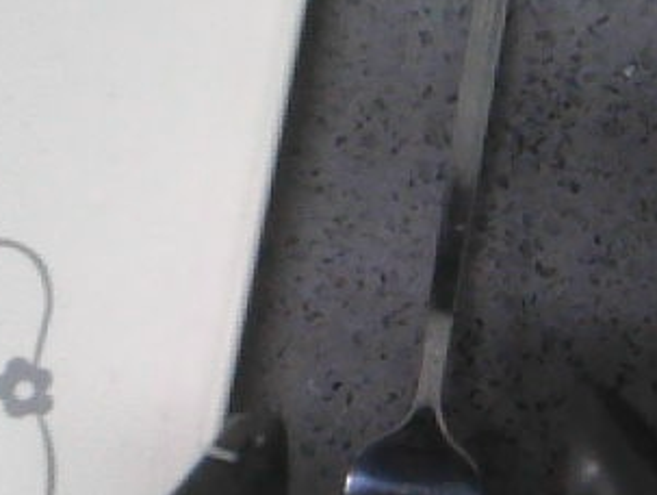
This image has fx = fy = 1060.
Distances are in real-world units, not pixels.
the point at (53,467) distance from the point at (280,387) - 5cm
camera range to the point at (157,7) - 22cm
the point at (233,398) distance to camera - 21cm
